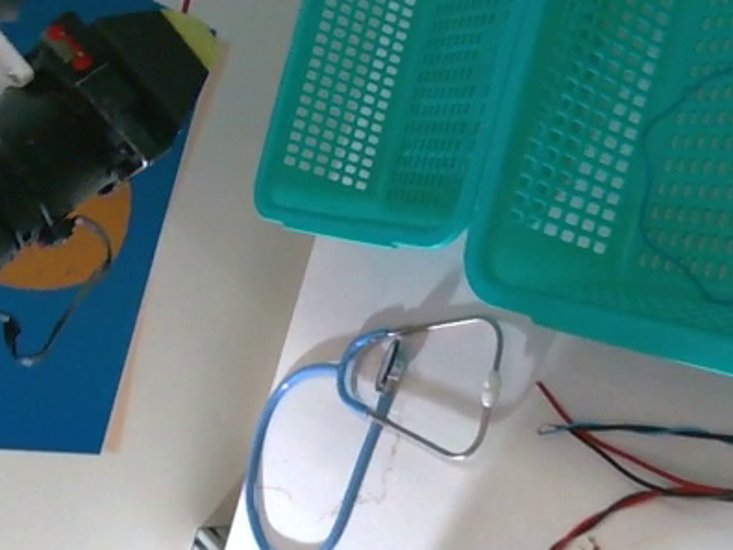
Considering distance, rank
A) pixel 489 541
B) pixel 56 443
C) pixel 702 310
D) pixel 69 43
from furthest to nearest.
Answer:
pixel 56 443
pixel 489 541
pixel 702 310
pixel 69 43

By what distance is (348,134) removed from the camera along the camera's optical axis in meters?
0.653

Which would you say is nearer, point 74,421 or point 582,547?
point 582,547

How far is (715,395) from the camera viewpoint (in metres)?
0.386

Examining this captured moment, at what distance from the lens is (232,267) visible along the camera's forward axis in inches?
29.74

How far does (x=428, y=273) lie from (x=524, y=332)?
0.118m

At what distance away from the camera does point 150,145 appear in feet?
1.122

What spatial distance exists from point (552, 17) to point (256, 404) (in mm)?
531

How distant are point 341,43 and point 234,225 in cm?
21.2

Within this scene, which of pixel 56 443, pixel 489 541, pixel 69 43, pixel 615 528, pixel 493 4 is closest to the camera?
pixel 69 43

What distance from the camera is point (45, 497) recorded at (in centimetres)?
69.2

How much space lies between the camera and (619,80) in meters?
0.444

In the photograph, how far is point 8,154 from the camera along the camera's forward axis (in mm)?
325

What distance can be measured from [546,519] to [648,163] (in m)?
0.237

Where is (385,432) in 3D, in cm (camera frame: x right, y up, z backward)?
(1.6, -13.0, -59.4)

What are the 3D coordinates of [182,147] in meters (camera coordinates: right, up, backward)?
(-0.168, 0.117, -0.705)

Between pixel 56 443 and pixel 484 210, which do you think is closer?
pixel 484 210

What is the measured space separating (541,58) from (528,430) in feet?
0.782

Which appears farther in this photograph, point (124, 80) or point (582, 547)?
point (582, 547)

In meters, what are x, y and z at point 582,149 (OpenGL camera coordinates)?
(0.131, 0.076, -0.437)

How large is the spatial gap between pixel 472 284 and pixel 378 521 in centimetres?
26.3

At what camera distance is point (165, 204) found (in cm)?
70.5

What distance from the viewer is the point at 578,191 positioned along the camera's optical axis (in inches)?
17.21
